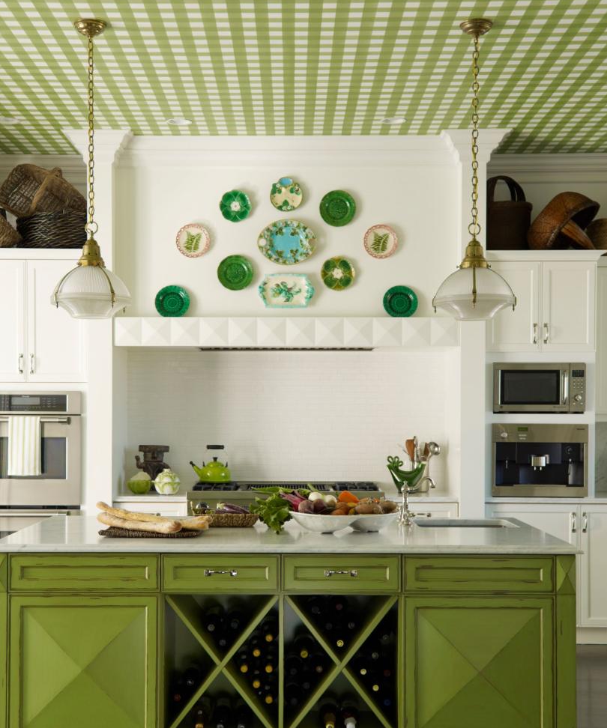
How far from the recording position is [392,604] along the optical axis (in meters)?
3.51

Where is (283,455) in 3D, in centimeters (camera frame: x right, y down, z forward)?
(-14, 66, 620)

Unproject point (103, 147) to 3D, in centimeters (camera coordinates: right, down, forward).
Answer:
(-130, -140, 562)

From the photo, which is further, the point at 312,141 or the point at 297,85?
the point at 312,141

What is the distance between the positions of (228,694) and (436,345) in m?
2.76

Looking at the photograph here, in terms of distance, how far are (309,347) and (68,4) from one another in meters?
2.61

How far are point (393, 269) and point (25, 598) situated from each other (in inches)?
129

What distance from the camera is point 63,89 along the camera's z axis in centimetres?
485

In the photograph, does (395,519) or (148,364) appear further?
(148,364)

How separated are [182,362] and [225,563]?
116 inches

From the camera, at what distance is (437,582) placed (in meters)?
3.45

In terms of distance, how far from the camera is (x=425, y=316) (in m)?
5.74

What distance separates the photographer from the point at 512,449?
5.58 m

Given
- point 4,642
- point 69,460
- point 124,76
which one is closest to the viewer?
point 4,642

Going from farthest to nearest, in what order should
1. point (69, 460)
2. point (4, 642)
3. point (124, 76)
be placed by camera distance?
1. point (69, 460)
2. point (124, 76)
3. point (4, 642)

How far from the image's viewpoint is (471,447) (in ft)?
18.3

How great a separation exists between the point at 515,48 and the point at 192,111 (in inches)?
76.5

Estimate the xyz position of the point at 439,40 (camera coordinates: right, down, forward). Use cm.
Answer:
(65, -156, 419)

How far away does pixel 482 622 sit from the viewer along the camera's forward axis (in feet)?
11.3

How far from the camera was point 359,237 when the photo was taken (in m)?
5.75

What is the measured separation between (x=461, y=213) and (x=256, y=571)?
3.14 m

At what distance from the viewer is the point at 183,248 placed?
18.8ft
